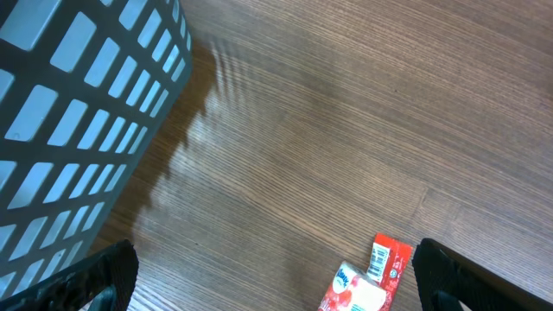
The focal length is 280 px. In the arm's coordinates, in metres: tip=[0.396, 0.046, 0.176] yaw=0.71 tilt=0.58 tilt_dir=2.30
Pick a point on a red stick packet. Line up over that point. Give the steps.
Red stick packet: at (390, 257)
Going straight down, the gripper lands at: (277, 213)
Error right in the picture ~ 0.109 m
Error up in the picture ~ -0.040 m
Picture right, in the arm's axes = (cos(yaw), sin(yaw)) = (cos(0.71), sin(0.71)) = (0.758, 0.652)
Picture up, in the arm's axes = (-sin(yaw), cos(yaw)) = (-0.652, 0.758)
Move = error right * picture right + error up * picture up = 0.109 * (0.758, 0.652) + (-0.040) * (-0.652, 0.758) = (0.109, 0.041) m
Goal = tip + move = (0.396, 0.046) + (0.109, 0.041) = (0.505, 0.087) m
Length of the move = sqrt(0.109**2 + 0.041**2) = 0.116 m
Lined up already (within 0.02 m)? 0.116 >= 0.02, so no
